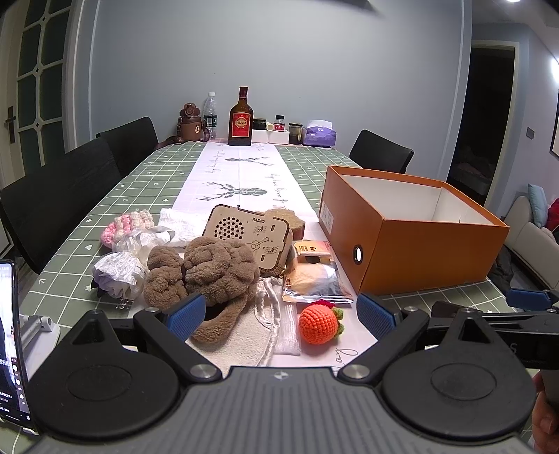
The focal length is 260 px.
(1) Someone behind the camera has a finger on the brown plush knot. Should I tell them to slide it left or right to reach the orange crocheted ball?
Solution: right
(2) If the arm must approach the brown plush knot from the side without crossing over the orange crocheted ball in the image, should it come from the right or left?
Solution: left
(3) If the open orange box at pixel column 419, row 255 were shoved to the right across the picture, would it head toward the middle or the edge?
Solution: the edge
